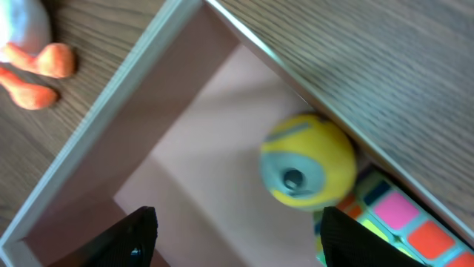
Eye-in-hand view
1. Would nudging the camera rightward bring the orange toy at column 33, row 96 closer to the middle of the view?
no
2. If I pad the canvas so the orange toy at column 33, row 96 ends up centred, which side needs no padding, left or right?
right
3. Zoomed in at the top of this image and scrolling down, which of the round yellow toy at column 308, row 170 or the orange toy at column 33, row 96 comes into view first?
the orange toy
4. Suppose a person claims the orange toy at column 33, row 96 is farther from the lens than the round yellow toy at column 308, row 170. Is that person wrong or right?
right
